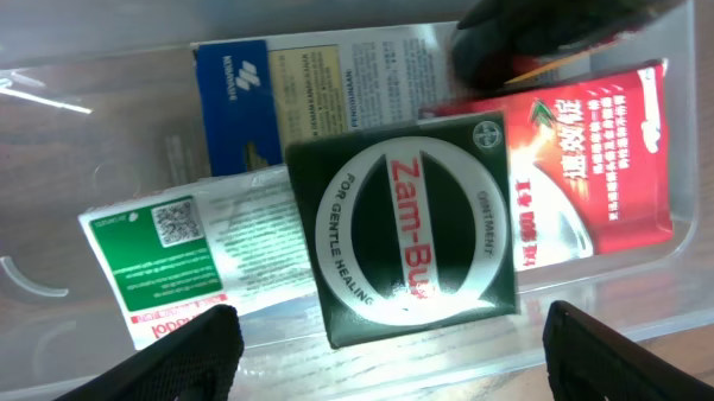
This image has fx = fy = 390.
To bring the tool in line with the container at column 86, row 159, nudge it left.
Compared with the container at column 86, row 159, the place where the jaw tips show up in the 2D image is lower.
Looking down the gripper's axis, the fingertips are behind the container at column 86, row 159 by 0.091 meters.
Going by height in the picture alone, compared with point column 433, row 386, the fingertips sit higher.
